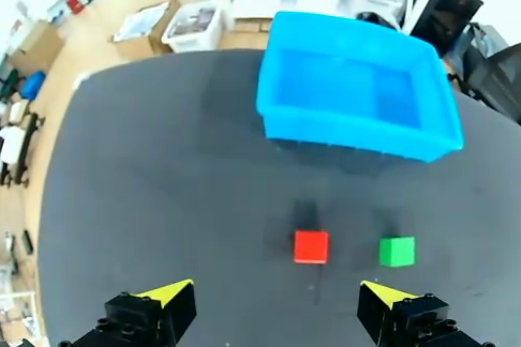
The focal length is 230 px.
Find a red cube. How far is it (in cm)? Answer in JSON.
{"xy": [312, 246], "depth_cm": 21.0}
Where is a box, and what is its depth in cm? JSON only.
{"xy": [355, 102], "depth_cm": 26.4}
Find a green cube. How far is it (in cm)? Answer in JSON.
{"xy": [397, 251], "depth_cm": 20.8}
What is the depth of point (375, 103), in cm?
26.4
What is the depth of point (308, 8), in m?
0.959
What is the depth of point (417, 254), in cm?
23.5
